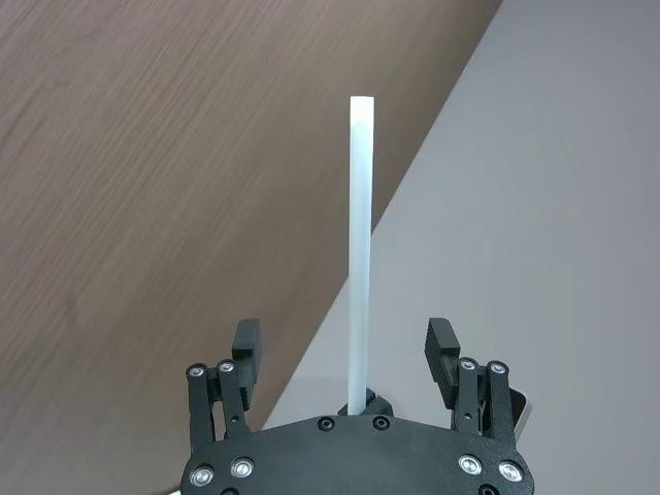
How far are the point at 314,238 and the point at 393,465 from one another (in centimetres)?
52.1

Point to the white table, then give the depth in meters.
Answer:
(557,206), 0.752 meters

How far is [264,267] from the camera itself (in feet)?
1.761

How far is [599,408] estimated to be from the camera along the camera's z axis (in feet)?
2.154

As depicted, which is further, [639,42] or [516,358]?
[639,42]

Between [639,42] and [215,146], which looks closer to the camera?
[215,146]

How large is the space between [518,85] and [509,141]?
130 millimetres

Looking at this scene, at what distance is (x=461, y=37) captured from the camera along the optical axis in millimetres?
783

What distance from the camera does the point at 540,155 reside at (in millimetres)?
784

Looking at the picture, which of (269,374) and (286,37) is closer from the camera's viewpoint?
(286,37)

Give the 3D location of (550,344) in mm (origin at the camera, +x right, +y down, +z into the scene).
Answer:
(386, 167, 703)

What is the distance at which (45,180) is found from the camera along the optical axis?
0.256 m

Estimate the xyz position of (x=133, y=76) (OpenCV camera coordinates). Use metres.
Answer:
(-0.133, -0.118, 0.274)

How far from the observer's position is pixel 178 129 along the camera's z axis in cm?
32.4

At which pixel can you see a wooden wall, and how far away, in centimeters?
[156, 206], 34.0 centimeters

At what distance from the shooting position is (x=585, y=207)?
737mm

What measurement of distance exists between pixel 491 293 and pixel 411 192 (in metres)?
0.256

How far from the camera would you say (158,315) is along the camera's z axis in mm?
400

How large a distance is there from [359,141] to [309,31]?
0.316 m
